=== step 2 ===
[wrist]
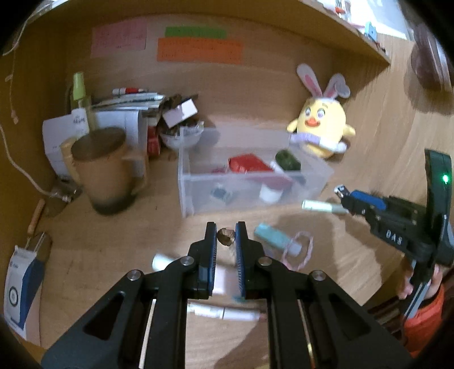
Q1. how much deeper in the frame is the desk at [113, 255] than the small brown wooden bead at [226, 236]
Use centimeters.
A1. The desk at [113, 255] sits 5.9 cm further back.

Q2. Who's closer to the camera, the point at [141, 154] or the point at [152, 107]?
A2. The closer one is the point at [141, 154].

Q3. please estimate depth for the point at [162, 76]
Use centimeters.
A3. Roughly 34.3 cm.

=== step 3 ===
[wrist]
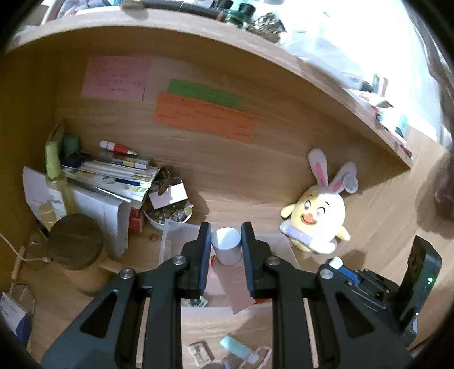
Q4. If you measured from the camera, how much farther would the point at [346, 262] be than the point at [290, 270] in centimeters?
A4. 30.5 cm.

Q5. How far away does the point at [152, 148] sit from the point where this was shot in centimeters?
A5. Looks like 34.0 cm.

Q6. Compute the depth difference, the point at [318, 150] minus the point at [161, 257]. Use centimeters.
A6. The gap is 17.0 cm.

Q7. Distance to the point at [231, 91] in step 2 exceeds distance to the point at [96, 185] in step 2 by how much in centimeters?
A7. 22.3 cm.

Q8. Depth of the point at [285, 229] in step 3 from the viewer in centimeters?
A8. Its depth is about 43.8 cm.

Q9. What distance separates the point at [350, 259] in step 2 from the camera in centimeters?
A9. Its depth is about 21.2 cm.

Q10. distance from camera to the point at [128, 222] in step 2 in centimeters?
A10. Depth: 23.4 cm.

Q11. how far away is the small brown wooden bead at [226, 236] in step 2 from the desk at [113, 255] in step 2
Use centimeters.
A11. 17.3 cm

